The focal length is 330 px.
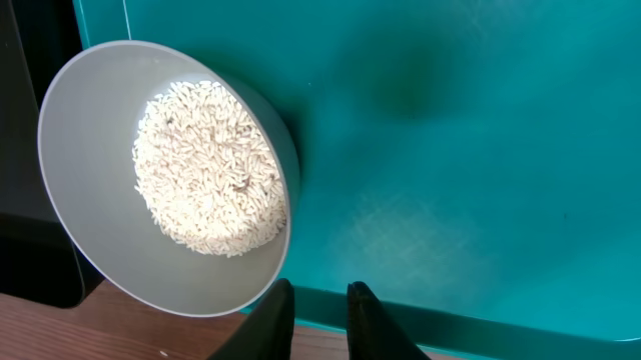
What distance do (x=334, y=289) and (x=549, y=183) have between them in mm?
117

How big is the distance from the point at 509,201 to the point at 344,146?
0.078 meters

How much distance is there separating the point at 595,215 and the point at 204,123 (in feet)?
0.586

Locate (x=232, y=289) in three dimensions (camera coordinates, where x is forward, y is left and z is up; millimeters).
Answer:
(155, 42, -52)

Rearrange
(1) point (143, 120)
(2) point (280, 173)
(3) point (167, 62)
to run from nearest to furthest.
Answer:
(2) point (280, 173), (3) point (167, 62), (1) point (143, 120)

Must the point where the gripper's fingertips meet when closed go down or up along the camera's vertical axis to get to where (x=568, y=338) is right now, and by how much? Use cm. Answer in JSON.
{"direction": "down", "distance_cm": 4.2}

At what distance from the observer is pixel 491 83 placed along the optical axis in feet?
0.429

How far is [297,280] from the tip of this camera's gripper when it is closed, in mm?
96

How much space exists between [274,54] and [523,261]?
0.150 meters

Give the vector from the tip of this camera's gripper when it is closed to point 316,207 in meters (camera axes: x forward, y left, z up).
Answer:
(0.074, 0.002, 0.020)

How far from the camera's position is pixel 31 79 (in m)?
0.142

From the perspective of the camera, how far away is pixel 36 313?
0.275 meters

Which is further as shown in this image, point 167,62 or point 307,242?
point 307,242

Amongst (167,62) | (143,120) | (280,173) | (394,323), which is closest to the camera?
(394,323)

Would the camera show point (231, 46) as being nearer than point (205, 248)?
Yes

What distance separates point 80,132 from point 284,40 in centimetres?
10.4

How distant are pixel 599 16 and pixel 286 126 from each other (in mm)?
128

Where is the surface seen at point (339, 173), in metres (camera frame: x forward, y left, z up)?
(0.160, -0.008, 0.004)

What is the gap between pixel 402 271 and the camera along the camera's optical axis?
16.8 cm

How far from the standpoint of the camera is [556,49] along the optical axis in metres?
0.121

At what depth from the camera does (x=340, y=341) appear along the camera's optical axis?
0.197m

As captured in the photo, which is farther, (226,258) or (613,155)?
(226,258)

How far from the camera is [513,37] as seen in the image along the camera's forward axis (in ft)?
0.406

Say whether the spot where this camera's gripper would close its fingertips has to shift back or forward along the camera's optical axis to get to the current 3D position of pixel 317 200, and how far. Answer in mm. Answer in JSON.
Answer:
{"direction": "forward", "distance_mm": 73}

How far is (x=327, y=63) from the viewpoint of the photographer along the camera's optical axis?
0.145m

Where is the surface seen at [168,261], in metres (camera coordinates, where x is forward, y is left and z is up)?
(0.174, 0.082, -0.043)

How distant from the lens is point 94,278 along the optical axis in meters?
0.181
